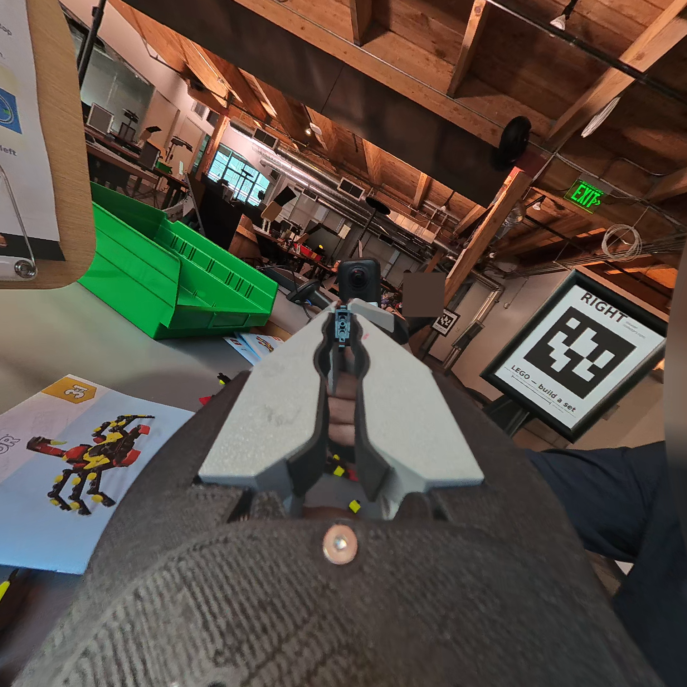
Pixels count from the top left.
> What is the depth separation between the grey bench @ column 74, row 345 and the spot at column 622, row 192, the farther of the two?
108.5 in
> What is the range offset of the spot at column 610, row 217 behind the spot at column 447, row 655?
128.3 in
> Can you tell how far the instruction booklet @ column 74, row 464 is from the camera?
6.6 in
> How far away does the green bin @ column 174, row 275 sit from the point where this was shot?
11.9 in
> distance camera the spot at column 373, row 78
137.1 in
